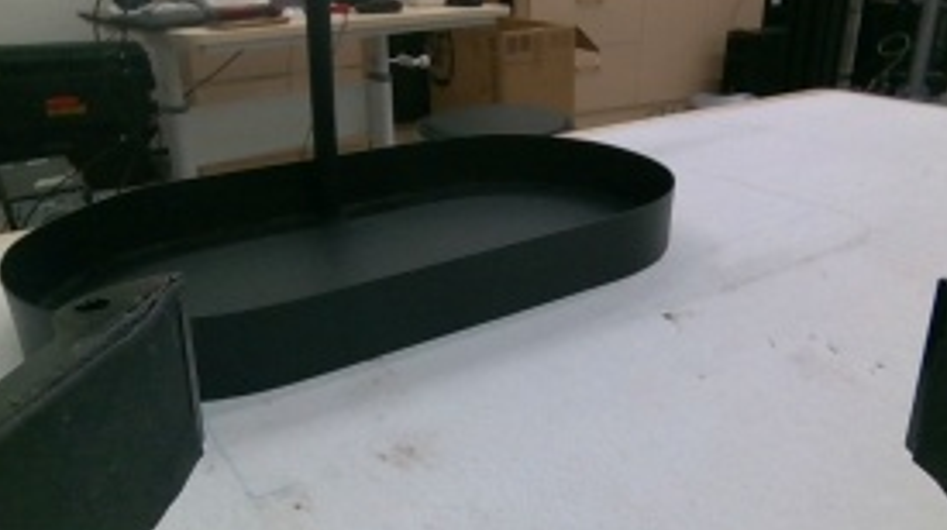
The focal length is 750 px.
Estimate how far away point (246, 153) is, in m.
1.929
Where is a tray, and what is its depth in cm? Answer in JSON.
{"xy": [352, 256], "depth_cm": 35.2}
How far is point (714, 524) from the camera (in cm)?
18.9
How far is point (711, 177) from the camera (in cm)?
46.2
